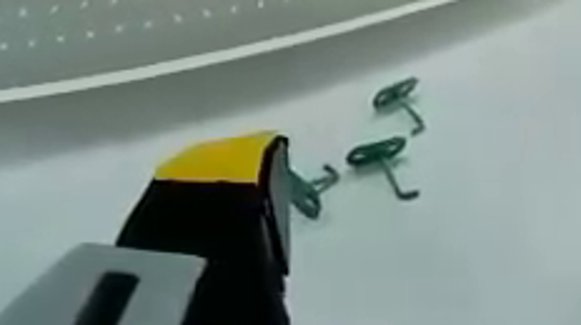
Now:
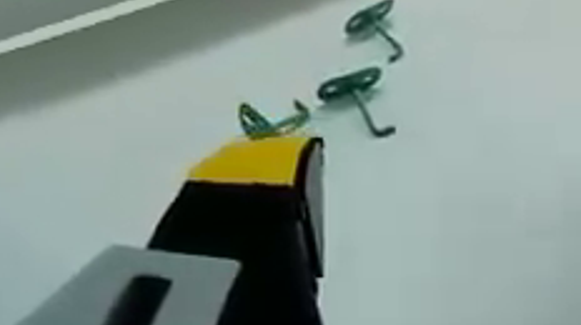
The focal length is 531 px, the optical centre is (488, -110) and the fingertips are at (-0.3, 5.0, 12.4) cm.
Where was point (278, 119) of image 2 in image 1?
[311, 179]
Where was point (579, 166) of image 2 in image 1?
out of view
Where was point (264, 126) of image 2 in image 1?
[296, 184]
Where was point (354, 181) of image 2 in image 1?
[376, 238]
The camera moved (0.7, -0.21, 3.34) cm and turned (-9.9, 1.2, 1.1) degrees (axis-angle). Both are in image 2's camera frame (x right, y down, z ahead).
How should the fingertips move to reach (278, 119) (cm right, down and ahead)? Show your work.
In image 1: (311, 179)
Lens distortion: too large to triangulate
Estimated depth ≈ 28.5 cm
Right of the camera ≈ -12.9 cm
Down from the camera ≈ 14.1 cm
Offset = (right, down, depth) − fingertips = (-12.9, 14.1, 28.5) − (-0.3, 5.0, 12.4) = (-12.6, 9.1, 16.1) cm
Between the fingers? no
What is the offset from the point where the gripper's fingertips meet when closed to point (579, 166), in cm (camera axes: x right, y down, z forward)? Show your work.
In image 1: out of view, so can't triangulate
Estimated depth ≈ 28.4 cm
Right of the camera ≈ 5.4 cm
Down from the camera ≈ 16.6 cm
Offset = (right, down, depth) − fingertips = (5.4, 16.6, 28.4) − (-0.3, 5.0, 12.4) = (5.7, 11.6, 16.0) cm
Between the fingers? no
